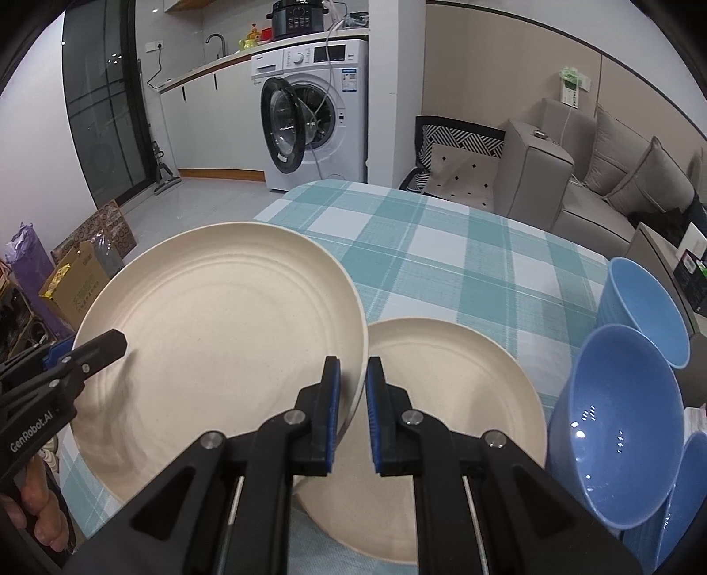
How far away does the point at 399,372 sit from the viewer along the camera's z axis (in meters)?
0.22

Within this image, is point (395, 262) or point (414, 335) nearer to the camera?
point (414, 335)

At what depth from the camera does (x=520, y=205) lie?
782mm

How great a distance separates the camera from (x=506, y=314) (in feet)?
0.89

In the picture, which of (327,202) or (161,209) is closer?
(327,202)

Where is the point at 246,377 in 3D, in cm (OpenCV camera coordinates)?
(-5.9, 4.7, 14.0)

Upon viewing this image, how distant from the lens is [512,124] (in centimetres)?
91.3

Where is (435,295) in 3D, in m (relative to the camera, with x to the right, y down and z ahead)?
(0.094, 0.002, 0.292)

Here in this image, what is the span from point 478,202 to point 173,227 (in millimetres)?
1810

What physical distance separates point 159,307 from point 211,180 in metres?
2.05

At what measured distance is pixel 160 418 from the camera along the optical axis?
0.12 meters

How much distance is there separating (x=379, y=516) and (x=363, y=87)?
1288mm

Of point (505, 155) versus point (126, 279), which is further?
point (505, 155)

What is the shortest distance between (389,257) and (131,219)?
2106 millimetres

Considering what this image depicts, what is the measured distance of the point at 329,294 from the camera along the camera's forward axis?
0.16 m

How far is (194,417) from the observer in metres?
0.12

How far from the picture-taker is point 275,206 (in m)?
0.44
